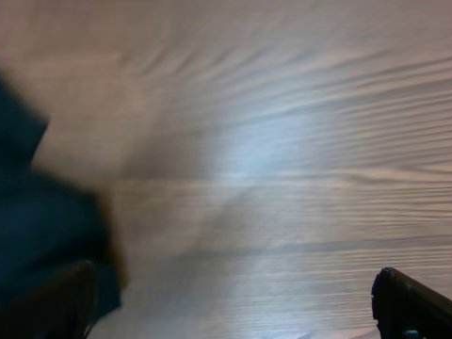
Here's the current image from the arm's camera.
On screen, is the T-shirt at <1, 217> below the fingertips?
No.
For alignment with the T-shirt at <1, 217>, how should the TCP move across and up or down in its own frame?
Move 199 mm left and 76 mm down.
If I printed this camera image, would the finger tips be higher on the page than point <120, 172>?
No.
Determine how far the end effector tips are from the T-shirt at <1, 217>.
256 mm away.
